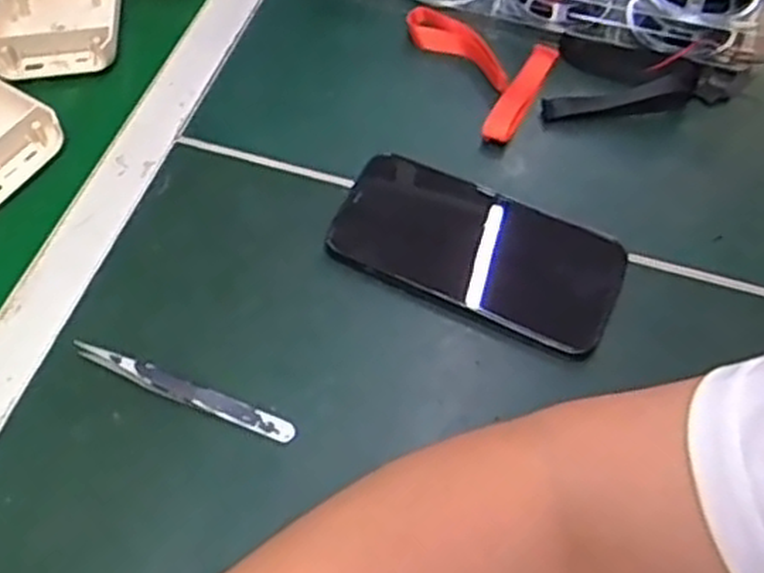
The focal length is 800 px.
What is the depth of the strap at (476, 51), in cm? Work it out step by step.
Endpoints: (406, 17), (556, 65)
Physical size ~ 10.7 cm
Size in pixels = sqrt((556 - 406)**2 + (65 - 17)**2) = 157 px
Depth = focal length * physical size / size in pixels = 800 * 10.7 / 157 = 54.5 cm
